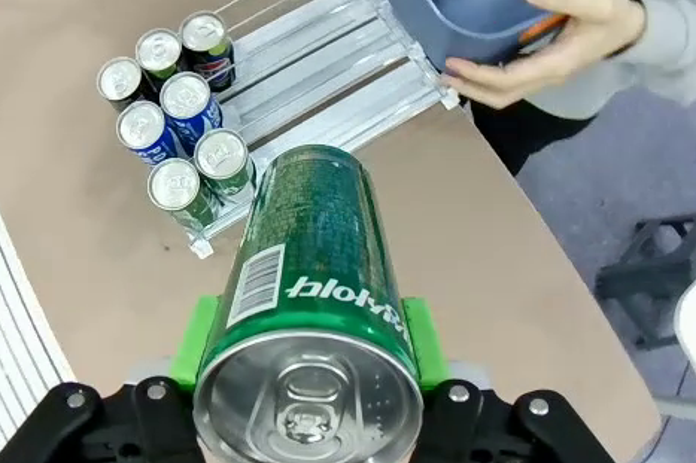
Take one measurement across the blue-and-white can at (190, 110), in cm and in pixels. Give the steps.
True span ≈ 5.2 cm
Opposite edges: (170, 121), (215, 98)
Span in pixels = √((215 − 170)² + (121 − 98)²) = 51 px
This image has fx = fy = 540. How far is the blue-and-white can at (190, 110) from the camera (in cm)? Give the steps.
Distance = focal length × true span ÷ span in pixels = 540 × 5.2 ÷ 51 = 55.1 cm
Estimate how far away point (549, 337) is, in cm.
59.2
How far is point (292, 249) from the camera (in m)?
0.125
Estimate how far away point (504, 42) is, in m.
0.382
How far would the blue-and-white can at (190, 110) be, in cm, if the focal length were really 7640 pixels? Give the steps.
Distance = focal length × true span ÷ span in pixels = 7640 × 5.2 ÷ 51 = 779.0 cm
